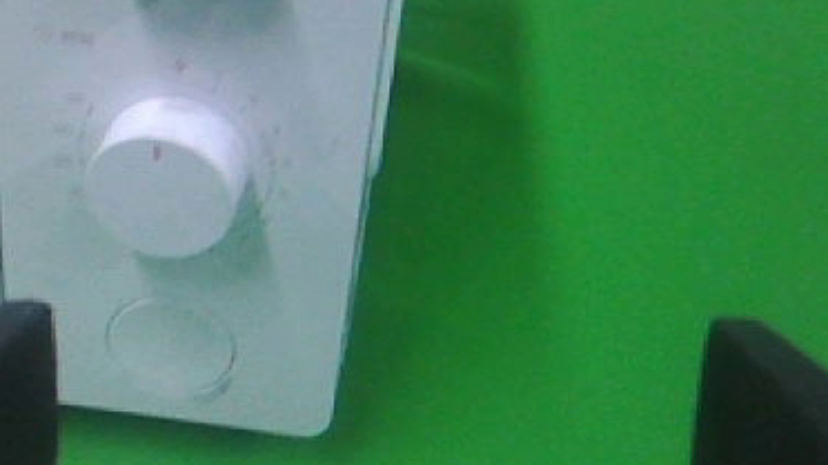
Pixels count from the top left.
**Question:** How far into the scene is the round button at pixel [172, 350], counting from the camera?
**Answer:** 30.7 cm.

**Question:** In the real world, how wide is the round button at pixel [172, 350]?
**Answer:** 3.5 cm.

